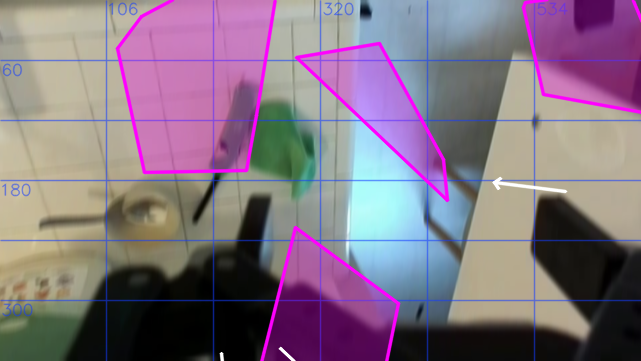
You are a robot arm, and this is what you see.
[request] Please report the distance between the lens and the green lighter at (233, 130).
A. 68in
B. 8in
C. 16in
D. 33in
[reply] D.
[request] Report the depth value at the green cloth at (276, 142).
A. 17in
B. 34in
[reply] B.
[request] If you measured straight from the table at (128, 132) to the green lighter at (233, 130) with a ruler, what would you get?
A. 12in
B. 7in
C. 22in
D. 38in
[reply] B.
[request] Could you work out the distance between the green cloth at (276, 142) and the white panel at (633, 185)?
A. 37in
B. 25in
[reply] B.
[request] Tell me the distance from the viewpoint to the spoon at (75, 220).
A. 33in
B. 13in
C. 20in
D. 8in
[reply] A.
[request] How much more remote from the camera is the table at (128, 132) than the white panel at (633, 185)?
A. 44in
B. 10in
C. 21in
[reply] C.
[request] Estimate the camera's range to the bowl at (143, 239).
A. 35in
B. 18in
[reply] A.
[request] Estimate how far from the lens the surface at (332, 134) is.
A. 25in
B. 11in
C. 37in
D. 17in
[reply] C.
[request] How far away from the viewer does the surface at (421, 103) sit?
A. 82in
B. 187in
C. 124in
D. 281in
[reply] A.
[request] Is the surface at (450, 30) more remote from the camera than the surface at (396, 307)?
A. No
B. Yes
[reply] A.
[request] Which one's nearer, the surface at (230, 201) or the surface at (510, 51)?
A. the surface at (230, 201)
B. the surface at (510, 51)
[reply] A.
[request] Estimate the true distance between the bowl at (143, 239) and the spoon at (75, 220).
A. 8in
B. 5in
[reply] B.
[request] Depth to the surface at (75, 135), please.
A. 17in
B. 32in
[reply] B.
